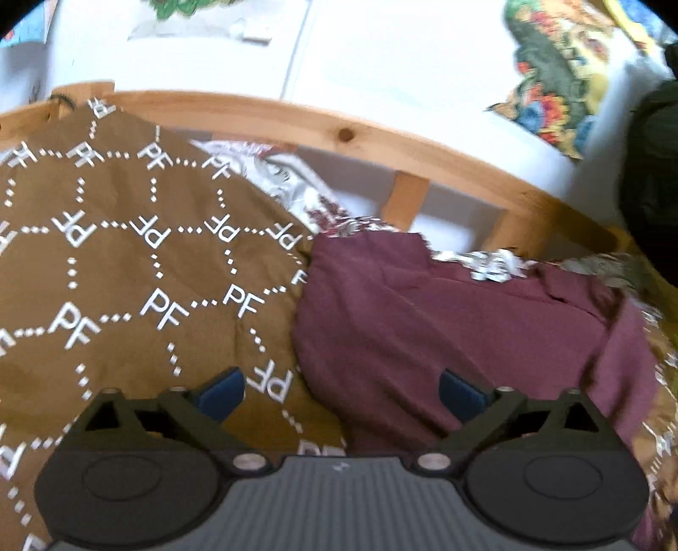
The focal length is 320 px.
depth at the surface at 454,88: 15.4 in.
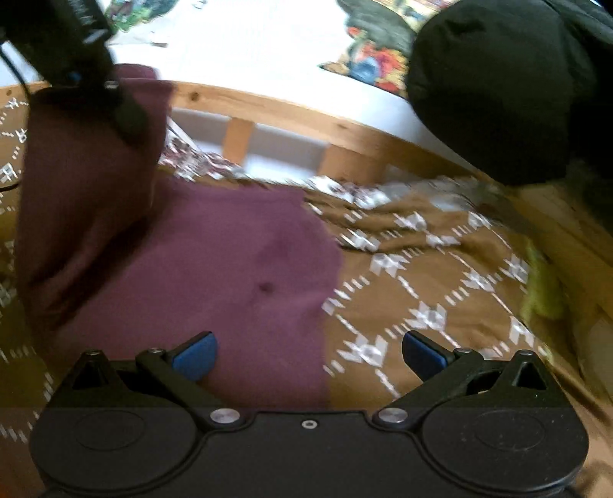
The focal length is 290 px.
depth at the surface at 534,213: 15.6 in.
